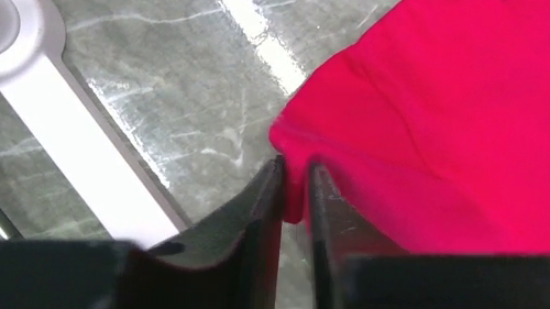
how far in front of the tool tip is the red t-shirt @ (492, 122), along the approach
[inches] Leave out the unit.
Answer: 3.7
left or right of the jaws: the red t-shirt
Answer: right
